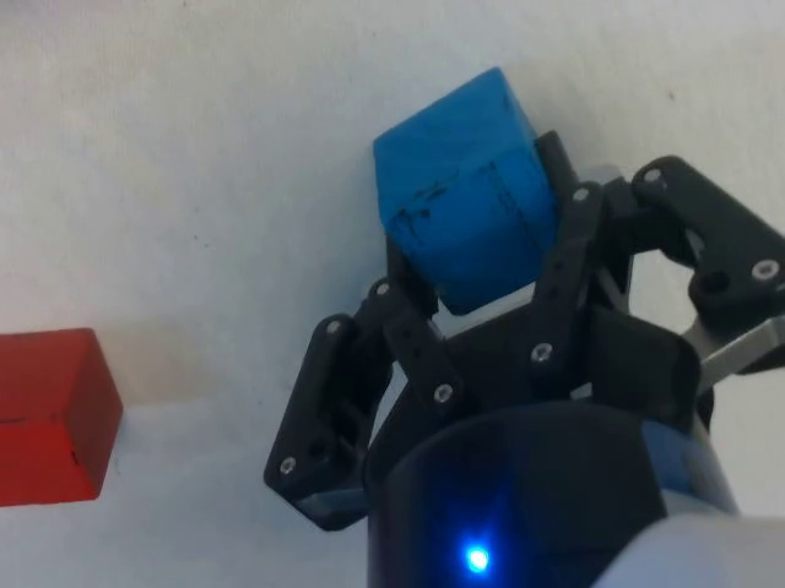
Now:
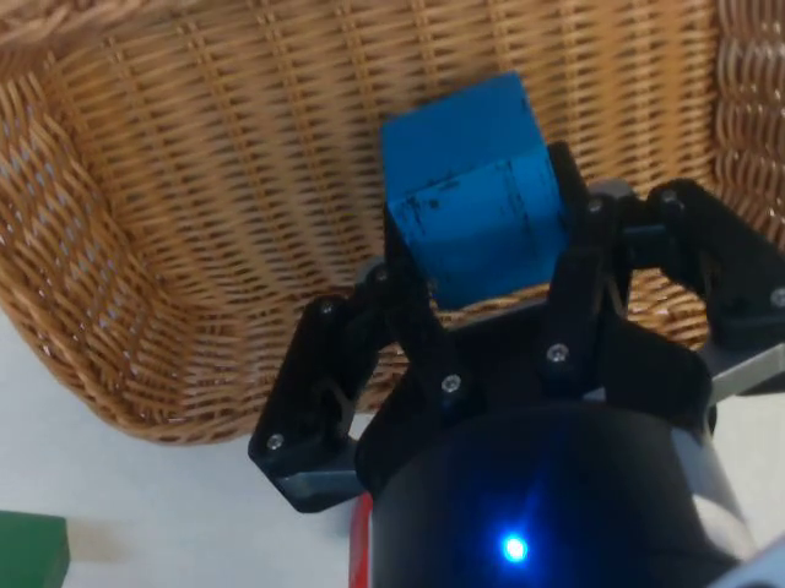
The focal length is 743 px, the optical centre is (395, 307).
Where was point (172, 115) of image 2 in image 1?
out of view
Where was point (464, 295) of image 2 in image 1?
moved
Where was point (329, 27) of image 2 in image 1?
out of view
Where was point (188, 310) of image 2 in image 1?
out of view
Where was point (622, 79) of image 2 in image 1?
out of view
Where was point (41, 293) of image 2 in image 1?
out of view
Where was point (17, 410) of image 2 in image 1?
out of view
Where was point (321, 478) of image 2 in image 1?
moved
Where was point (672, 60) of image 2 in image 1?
out of view
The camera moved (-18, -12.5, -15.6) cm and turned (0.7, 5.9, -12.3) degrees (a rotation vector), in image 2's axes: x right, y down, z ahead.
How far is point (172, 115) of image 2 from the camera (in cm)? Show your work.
Same point in image 1: out of view, so can't triangulate
Depth ≈ 27.9 cm
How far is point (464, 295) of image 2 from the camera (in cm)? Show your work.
Same point in image 1: it moved, so can't triangulate
Depth ≈ 21.5 cm
